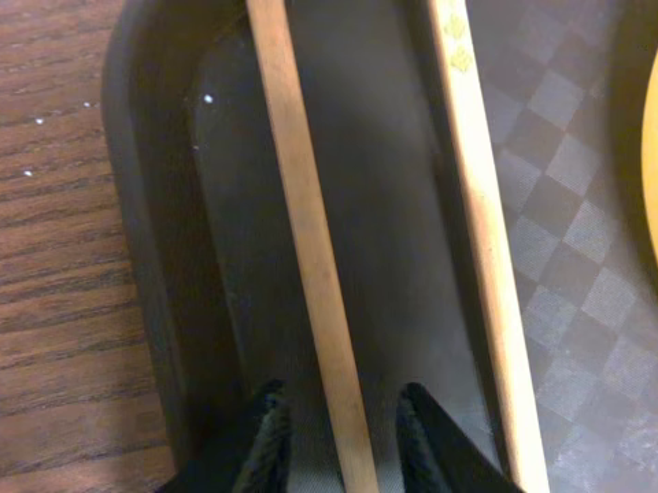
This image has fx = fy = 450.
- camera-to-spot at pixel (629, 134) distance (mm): 112
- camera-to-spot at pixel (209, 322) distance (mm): 98
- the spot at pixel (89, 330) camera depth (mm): 104
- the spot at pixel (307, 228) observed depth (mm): 94
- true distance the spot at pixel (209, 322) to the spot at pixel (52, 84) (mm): 69
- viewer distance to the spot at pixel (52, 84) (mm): 108
